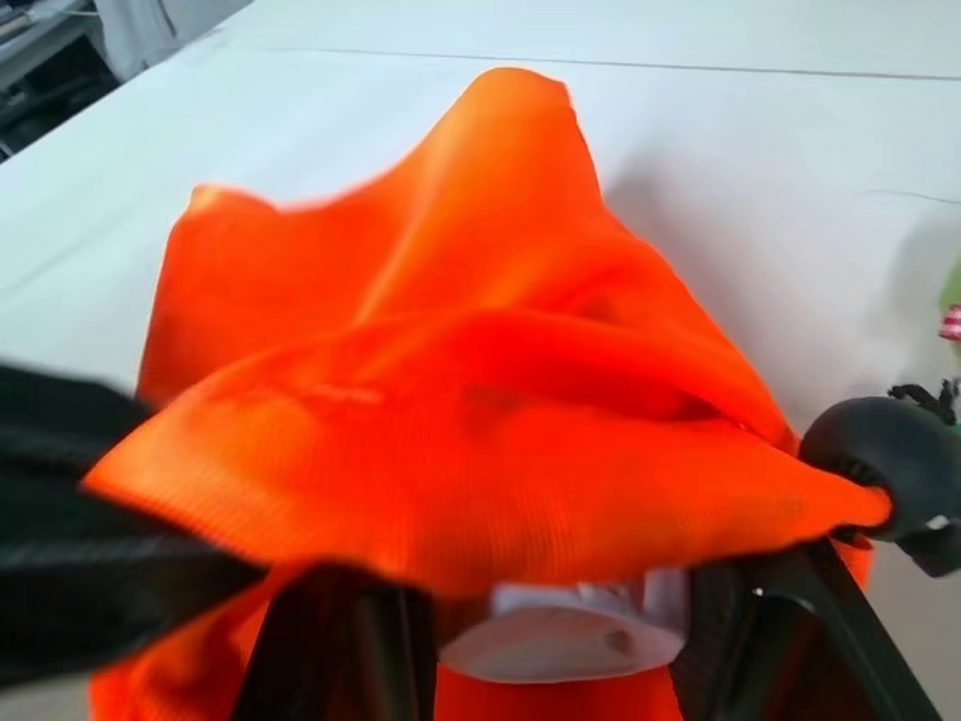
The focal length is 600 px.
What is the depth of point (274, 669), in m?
0.05
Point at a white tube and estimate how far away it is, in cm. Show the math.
Pixel: (563, 633)
Endpoints: (448, 643), (687, 618)
Apparent size = sqrt((687 - 448)^2 + (643 - 618)^2) = 240 px
Physical size: about 2.9 cm
Distance from the camera = focal length * physical size / apparent size = 600 * 2.9 / 240 = 7.2 cm
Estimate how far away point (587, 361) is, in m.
0.07
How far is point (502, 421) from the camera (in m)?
0.06
